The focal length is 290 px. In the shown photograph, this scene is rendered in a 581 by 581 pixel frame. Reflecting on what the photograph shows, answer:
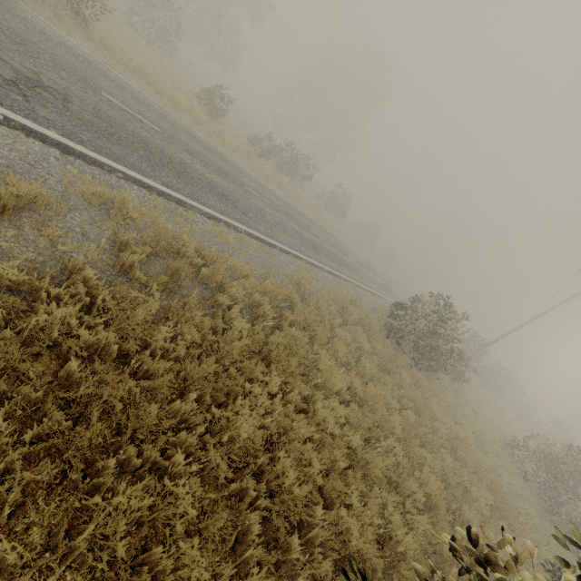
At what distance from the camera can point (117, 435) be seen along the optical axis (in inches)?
128

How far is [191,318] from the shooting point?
4.65m

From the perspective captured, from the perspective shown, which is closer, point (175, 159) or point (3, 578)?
point (3, 578)

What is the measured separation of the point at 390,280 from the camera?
33.7 metres

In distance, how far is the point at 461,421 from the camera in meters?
13.1

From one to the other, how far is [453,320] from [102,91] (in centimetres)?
1522

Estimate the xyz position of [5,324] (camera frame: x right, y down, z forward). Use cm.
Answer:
(-310, 37, 316)

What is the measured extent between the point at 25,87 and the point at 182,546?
818 cm

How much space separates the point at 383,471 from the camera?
6.24 metres

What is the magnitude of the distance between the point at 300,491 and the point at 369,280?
19.0 metres

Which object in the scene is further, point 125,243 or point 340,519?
point 125,243

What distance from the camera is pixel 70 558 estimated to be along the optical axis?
2318 mm

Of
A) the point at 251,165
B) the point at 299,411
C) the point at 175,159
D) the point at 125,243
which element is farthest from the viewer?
the point at 251,165

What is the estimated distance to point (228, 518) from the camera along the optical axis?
10.8ft

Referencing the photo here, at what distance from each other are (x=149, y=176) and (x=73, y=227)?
3.17m

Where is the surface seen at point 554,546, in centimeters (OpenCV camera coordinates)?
(955, 925, 1052)

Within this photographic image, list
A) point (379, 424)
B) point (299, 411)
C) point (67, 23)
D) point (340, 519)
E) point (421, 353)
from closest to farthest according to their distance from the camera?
point (340, 519)
point (299, 411)
point (379, 424)
point (67, 23)
point (421, 353)

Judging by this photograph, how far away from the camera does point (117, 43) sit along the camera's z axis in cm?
1248

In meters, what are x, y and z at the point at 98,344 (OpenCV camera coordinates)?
(-2.38, 0.67, 3.60)
